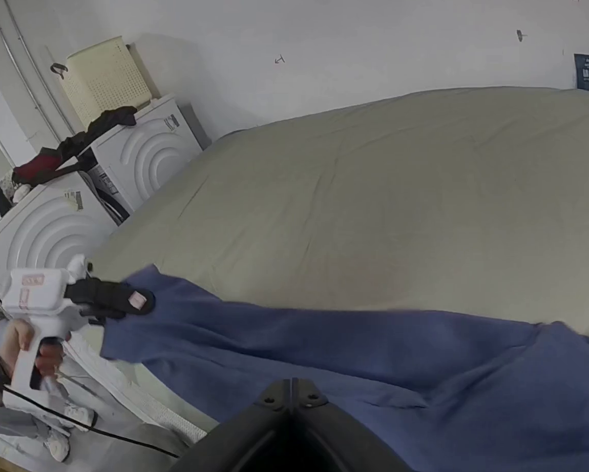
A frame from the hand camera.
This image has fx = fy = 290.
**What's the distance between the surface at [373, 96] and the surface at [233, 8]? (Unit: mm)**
Estimated: 728 mm.

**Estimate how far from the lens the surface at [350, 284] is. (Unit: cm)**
Its depth is about 36.6 cm.

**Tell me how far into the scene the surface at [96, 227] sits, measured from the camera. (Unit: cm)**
Maybe 100.5 cm.

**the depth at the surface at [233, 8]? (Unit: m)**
The surface at [233, 8] sits about 1.022 m away.

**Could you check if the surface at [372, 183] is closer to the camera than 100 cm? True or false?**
True

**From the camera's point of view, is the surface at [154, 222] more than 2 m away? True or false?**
False

